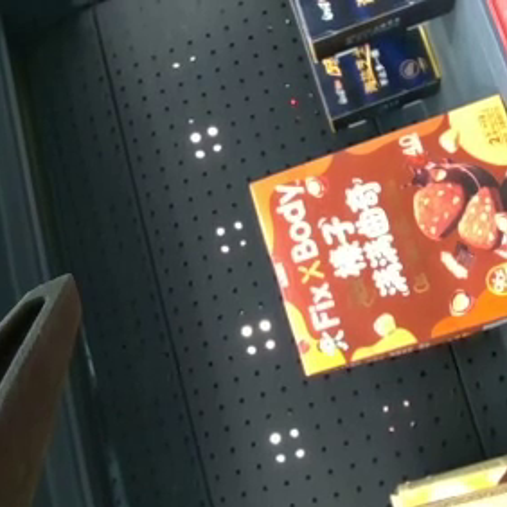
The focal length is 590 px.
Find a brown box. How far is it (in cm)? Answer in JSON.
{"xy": [416, 252], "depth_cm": 37.0}
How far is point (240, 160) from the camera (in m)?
0.64
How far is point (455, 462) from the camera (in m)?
0.56
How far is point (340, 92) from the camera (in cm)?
49.8
